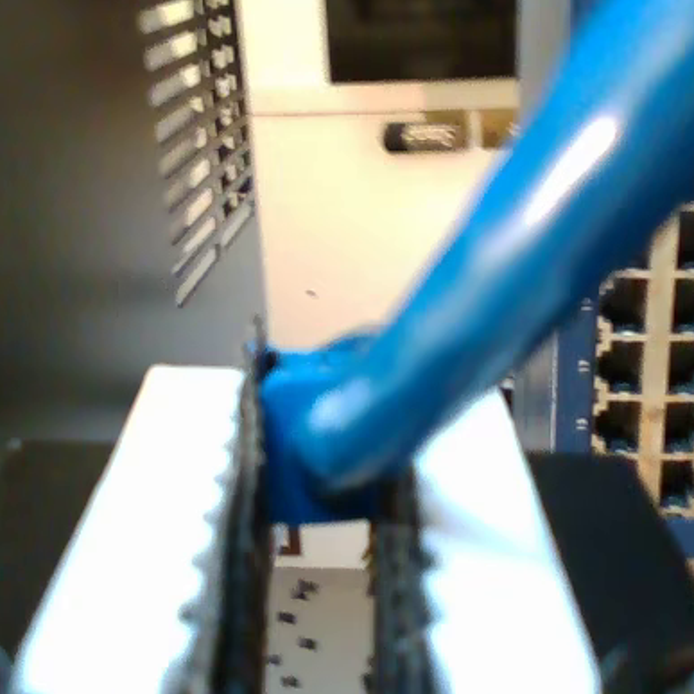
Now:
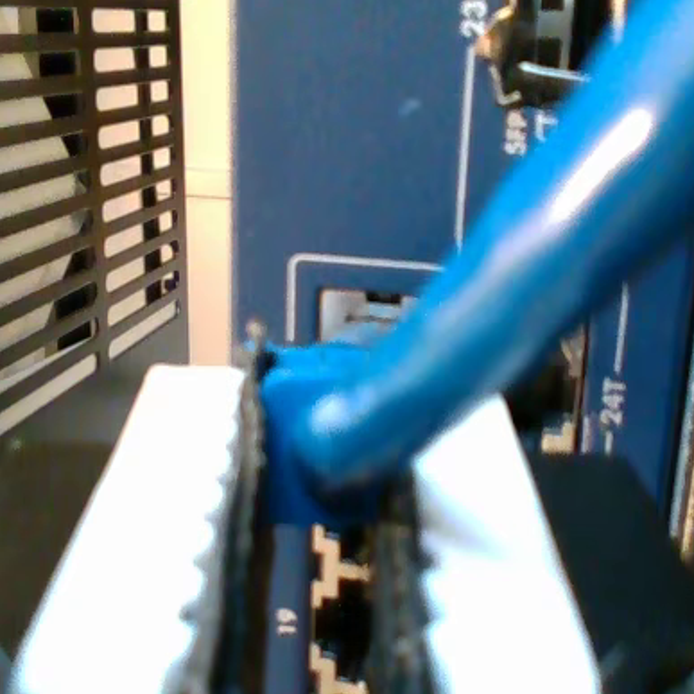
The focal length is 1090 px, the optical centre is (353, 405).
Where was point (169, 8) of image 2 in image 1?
out of view
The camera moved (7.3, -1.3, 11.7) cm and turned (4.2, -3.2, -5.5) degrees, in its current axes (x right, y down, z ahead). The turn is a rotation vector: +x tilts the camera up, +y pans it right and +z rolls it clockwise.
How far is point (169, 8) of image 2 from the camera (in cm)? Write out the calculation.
In image 1: out of view, so can't triangulate
Estimated depth ≈ 47.9 cm
